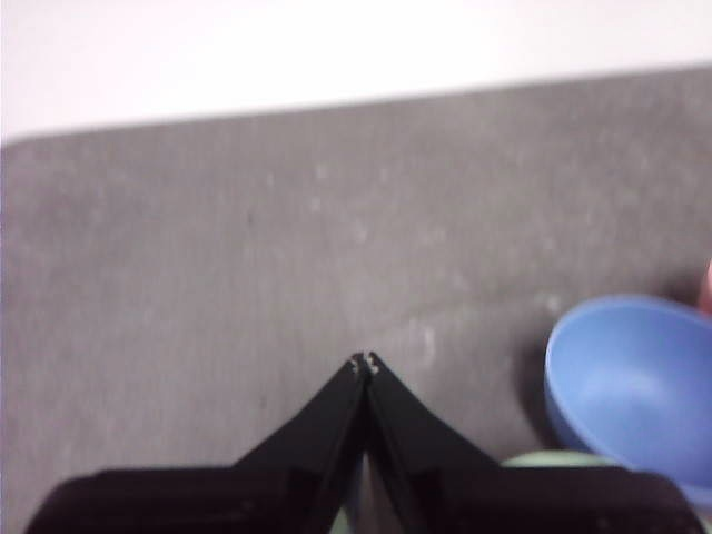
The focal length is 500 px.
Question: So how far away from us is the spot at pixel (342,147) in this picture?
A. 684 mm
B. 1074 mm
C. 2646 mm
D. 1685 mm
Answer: A. 684 mm

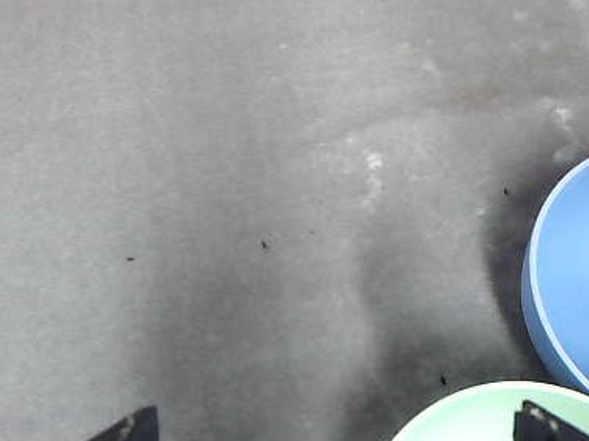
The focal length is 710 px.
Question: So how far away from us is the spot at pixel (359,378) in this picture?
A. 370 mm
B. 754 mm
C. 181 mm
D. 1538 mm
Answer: A. 370 mm

